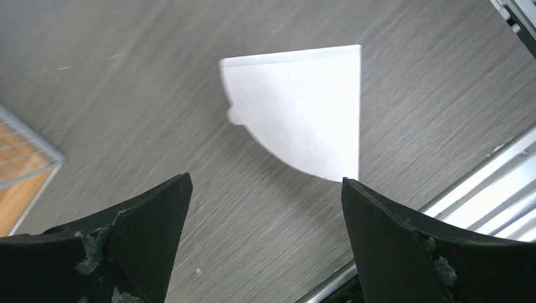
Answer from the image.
Can the hand, opened 26 centimeters, get around the white cone-shaped paper filter at (292, 88)?
A) No
B) Yes
Answer:
B)
I'd like the distance from the camera to the white cone-shaped paper filter at (292, 88).
A) 23.3 centimeters
B) 37.6 centimeters
Answer:
A)
